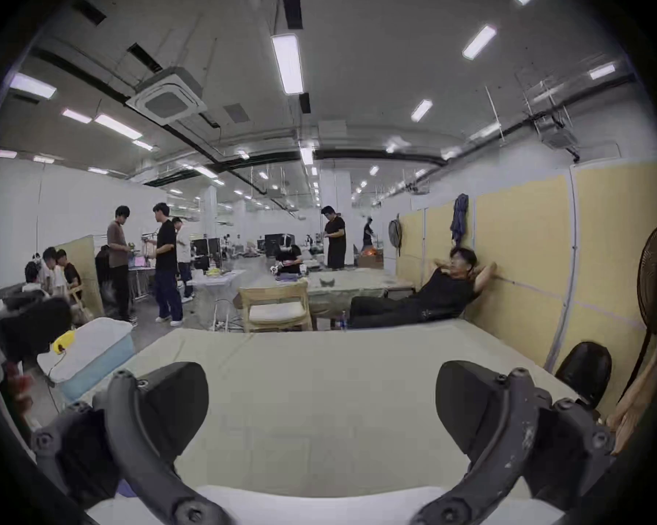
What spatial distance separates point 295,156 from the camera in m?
6.02

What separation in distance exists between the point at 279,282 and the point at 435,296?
187.3 cm

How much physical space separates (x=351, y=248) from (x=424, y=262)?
4554 mm

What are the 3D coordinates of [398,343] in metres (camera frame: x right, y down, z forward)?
(0.378, 0.432, 1.021)

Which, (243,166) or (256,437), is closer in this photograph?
(256,437)

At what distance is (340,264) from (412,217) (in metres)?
1.47

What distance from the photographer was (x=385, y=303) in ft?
5.14

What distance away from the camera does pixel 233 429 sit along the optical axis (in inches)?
18.25

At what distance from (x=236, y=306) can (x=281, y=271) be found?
107.3 centimetres

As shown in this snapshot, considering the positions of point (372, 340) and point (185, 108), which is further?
point (185, 108)

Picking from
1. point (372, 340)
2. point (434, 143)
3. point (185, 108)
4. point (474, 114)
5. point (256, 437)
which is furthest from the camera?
point (434, 143)

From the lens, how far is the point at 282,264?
3.11 meters

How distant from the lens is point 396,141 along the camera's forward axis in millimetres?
6722

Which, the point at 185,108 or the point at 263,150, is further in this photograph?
the point at 263,150

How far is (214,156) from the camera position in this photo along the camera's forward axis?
5716 mm

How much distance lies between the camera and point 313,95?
4838 millimetres

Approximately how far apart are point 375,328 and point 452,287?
0.68 m

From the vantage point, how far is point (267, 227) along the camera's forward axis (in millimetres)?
8001

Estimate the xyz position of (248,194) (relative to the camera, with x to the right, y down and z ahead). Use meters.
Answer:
(-3.226, -2.771, 7.703)

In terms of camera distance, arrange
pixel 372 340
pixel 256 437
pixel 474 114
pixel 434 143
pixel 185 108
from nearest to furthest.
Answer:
pixel 256 437
pixel 372 340
pixel 185 108
pixel 474 114
pixel 434 143

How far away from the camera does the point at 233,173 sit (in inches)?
261.15

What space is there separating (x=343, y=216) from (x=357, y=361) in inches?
248.09

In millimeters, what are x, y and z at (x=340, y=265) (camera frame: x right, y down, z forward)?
(206, 58, 3642)
